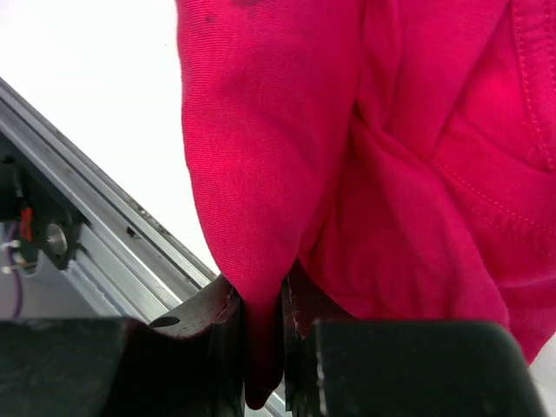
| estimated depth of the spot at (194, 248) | 23.8 centimetres |
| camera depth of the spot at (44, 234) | 33.9 centimetres |
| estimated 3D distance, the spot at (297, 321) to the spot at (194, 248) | 17.6 centimetres |
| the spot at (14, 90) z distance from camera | 32.6 centimetres |
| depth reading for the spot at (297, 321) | 7.4 centimetres |
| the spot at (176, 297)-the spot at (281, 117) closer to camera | the spot at (281, 117) |
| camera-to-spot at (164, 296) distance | 26.8 centimetres |
